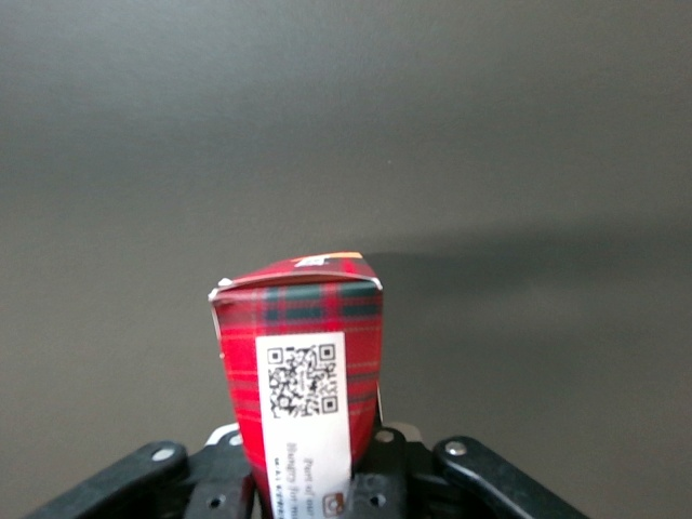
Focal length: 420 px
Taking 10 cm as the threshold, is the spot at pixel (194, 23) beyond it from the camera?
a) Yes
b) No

a) Yes

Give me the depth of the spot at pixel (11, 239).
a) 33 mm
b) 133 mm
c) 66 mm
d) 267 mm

d) 267 mm

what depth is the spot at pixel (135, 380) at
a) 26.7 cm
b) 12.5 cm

a) 26.7 cm

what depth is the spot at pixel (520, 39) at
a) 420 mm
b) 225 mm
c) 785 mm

b) 225 mm

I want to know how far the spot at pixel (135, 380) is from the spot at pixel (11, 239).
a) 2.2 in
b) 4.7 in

b) 4.7 in

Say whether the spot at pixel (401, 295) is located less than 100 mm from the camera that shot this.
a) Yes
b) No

b) No

